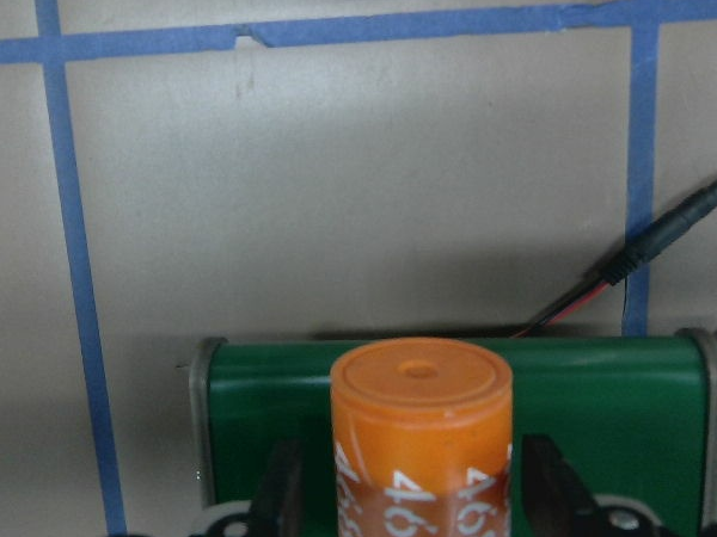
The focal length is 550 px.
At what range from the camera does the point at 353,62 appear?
22.3 centimetres

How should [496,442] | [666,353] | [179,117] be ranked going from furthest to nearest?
1. [179,117]
2. [666,353]
3. [496,442]

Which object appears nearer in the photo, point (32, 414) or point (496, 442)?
point (496, 442)

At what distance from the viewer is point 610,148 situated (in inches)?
8.61

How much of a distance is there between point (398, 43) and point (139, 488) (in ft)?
0.77

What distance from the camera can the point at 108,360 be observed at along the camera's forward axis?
25.8cm

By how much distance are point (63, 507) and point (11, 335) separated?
3.52 inches

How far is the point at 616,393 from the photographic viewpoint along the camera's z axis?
165mm

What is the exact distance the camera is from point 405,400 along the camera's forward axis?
128 millimetres

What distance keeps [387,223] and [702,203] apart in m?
0.12

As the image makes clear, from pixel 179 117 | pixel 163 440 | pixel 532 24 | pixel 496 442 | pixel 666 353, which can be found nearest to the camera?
pixel 496 442

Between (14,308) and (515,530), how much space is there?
233 millimetres

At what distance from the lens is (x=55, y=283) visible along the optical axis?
254mm

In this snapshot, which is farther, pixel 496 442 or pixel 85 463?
pixel 85 463

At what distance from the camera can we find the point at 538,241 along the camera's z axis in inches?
8.99

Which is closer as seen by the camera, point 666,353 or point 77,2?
point 666,353

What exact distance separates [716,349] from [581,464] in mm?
53

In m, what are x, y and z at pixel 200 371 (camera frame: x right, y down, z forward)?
(-0.050, 0.033, 0.176)

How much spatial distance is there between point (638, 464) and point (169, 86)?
0.730ft

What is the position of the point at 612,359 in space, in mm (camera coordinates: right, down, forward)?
(76, 28, 166)

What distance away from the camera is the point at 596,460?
0.17m

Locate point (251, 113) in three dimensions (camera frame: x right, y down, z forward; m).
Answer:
(-0.044, -0.064, 0.231)

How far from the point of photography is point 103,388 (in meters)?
0.26
